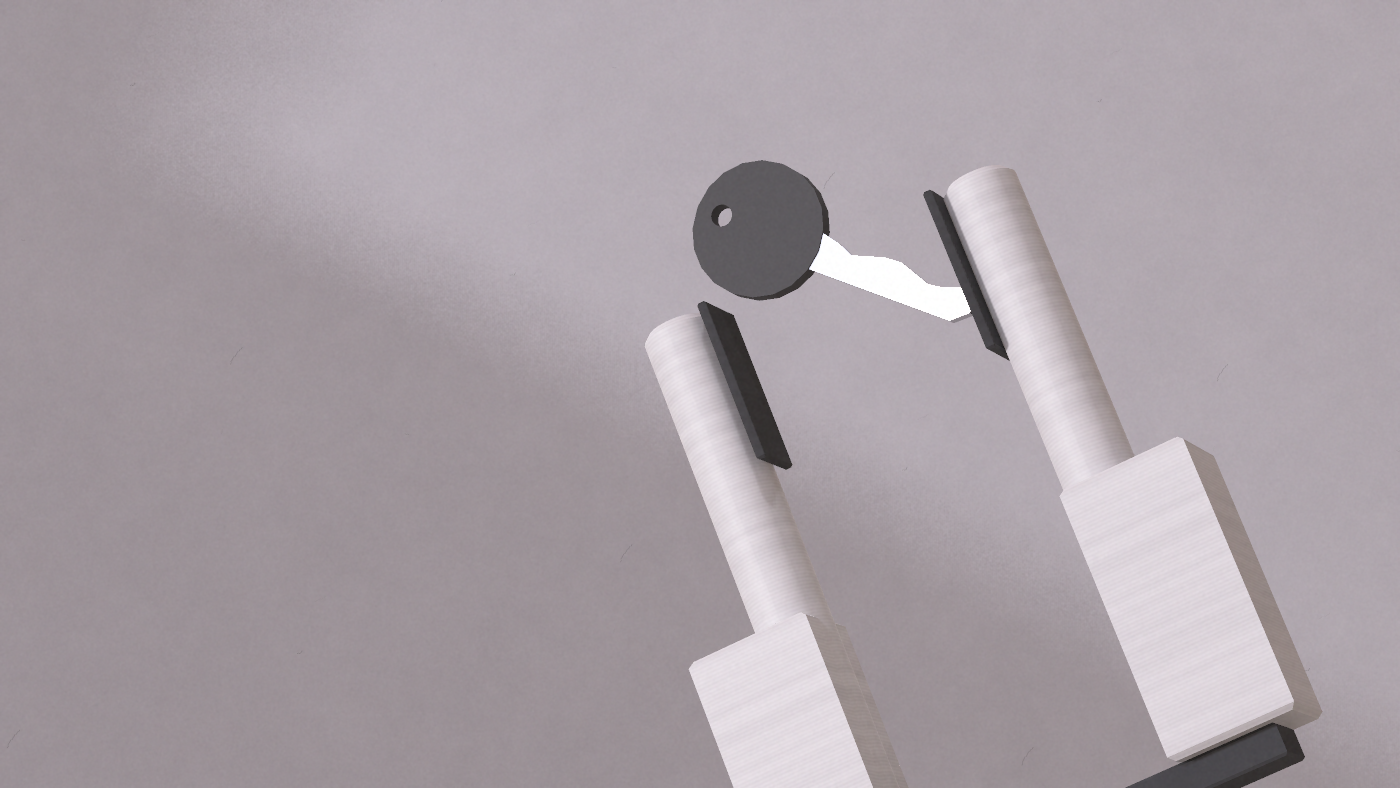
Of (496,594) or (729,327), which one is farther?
(496,594)

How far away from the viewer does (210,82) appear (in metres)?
1.83

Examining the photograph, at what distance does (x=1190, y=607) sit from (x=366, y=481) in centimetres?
109.7

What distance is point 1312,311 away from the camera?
180.2cm

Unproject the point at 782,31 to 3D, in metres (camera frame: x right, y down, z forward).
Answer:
(0.036, -0.159, 1.839)

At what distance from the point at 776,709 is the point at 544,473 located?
1055mm

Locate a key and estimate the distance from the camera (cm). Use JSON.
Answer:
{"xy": [795, 244], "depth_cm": 75.0}

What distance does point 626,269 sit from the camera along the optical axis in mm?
1806

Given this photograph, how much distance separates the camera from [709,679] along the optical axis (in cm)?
73.3

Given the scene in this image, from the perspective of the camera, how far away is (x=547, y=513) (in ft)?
5.82

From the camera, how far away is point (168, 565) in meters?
1.77

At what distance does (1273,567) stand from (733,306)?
0.26 metres

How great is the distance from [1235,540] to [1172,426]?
1.08 metres

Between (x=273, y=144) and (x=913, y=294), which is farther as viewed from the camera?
(x=273, y=144)

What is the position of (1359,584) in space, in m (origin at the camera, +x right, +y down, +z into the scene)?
(0.277, 0.080, 1.766)

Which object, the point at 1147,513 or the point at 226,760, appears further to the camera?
the point at 226,760

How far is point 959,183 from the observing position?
0.73m

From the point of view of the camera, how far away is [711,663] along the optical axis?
73.4 centimetres
